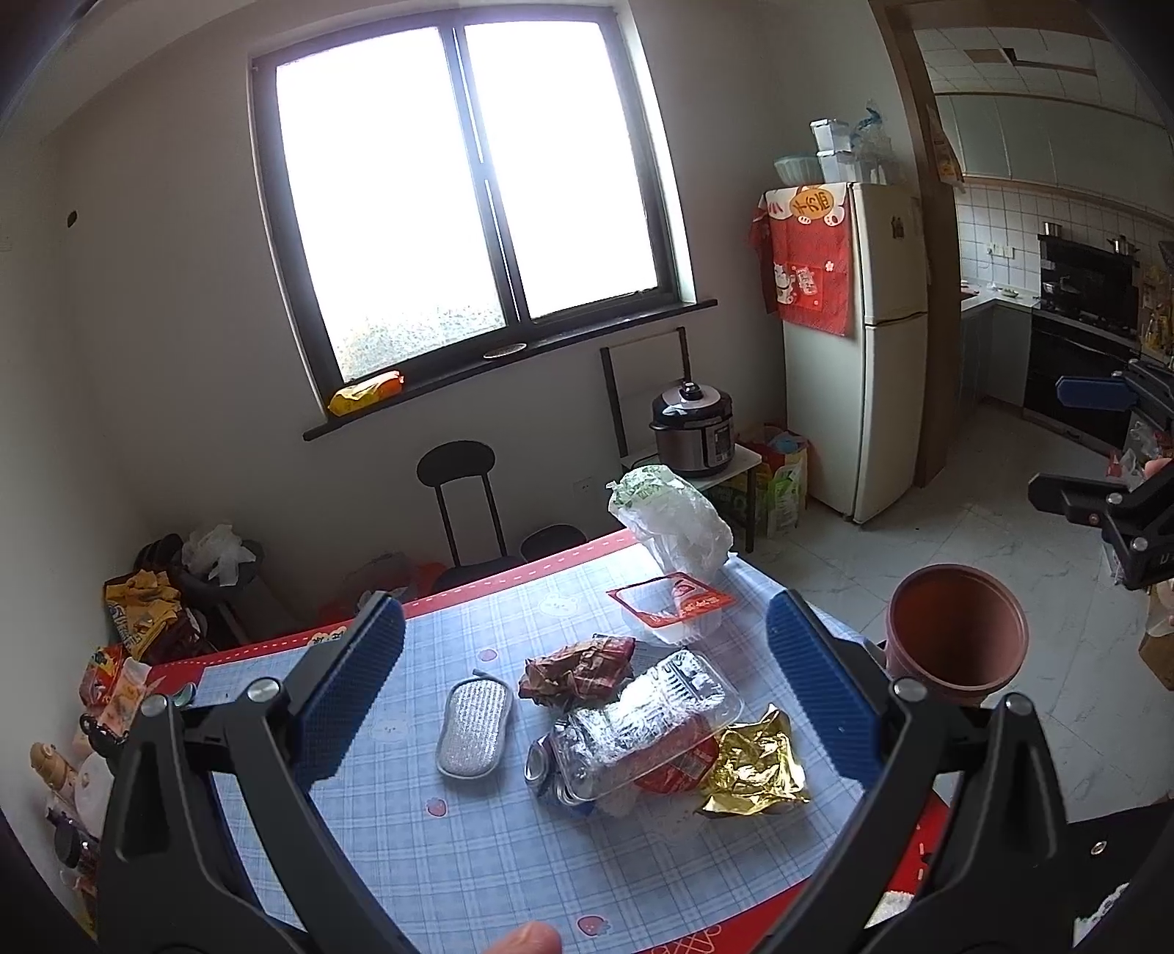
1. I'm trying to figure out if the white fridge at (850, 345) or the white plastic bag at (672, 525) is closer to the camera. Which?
The white plastic bag.
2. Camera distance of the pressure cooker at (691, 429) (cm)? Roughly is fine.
Roughly 140 cm.
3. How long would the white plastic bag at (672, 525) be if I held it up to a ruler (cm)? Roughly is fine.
Roughly 20 cm.
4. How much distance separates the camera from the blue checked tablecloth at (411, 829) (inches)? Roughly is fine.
Roughly 15 in.
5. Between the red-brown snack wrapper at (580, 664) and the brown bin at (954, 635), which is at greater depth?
The brown bin.
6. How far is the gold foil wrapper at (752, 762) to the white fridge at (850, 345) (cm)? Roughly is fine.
Roughly 150 cm.
